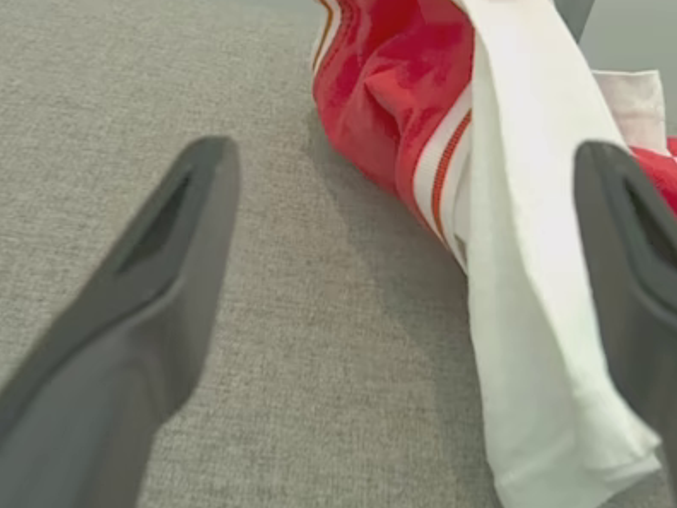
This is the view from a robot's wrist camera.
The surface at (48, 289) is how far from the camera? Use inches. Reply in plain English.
The range from the camera to the surface at (48, 289) is 10.1 inches.
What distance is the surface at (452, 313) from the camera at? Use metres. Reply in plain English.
The camera sees the surface at (452, 313) at a depth of 0.276 metres.
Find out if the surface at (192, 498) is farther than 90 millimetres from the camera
Yes.
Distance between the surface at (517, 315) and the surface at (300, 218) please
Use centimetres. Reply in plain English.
Going straight from the surface at (517, 315) to the surface at (300, 218) covers 11.7 centimetres.
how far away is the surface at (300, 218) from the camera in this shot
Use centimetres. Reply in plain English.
In camera coordinates, the surface at (300, 218) has a depth of 29.9 centimetres.
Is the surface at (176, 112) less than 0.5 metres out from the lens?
Yes.
